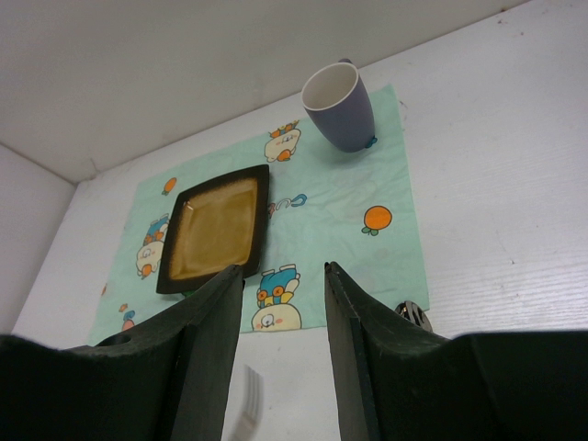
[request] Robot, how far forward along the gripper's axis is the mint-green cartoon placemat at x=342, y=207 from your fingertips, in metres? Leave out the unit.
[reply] 0.247
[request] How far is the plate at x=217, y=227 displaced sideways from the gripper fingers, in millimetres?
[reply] left: 119
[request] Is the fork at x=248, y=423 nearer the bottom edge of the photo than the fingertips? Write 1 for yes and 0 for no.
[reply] 1
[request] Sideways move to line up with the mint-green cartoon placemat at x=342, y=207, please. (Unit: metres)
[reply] right: 0.068
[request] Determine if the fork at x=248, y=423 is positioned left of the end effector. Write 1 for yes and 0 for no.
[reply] 1
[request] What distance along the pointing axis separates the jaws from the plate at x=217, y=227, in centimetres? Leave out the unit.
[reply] 28.8
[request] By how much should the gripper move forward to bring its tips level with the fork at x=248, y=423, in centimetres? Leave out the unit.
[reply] 0.7
